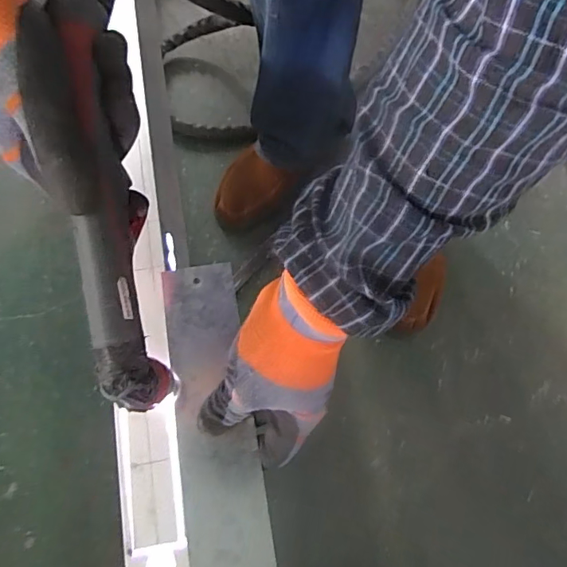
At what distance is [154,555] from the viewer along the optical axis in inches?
13.08

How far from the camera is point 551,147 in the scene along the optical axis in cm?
21.4

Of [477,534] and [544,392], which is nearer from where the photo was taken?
[477,534]

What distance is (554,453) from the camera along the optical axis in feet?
2.17

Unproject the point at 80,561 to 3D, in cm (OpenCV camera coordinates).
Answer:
(-26.4, 36.3, 63.5)

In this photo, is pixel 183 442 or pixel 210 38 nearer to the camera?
pixel 183 442

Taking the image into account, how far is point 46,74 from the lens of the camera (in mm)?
258

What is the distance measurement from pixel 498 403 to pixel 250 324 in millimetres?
514

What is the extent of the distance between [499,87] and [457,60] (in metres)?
0.02

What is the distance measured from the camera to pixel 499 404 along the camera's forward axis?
685mm

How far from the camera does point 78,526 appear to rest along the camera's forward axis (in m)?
0.65

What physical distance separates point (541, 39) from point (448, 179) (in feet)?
0.22

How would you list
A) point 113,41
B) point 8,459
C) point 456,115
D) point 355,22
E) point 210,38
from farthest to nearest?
point 210,38
point 8,459
point 355,22
point 113,41
point 456,115

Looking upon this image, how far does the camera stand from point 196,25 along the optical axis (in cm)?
85.8

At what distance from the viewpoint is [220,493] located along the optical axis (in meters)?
0.35

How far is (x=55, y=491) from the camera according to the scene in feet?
2.15

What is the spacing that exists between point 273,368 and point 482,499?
1.613 feet

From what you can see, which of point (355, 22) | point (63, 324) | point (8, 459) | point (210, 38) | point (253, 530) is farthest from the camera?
point (210, 38)

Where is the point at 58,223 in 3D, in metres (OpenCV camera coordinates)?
(-0.371, -0.099, 0.797)

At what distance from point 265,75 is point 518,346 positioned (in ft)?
1.71

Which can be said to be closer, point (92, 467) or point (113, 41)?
point (113, 41)

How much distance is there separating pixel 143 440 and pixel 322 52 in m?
0.50

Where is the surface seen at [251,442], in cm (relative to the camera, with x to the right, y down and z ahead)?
(-2.4, 11.7, 35.9)
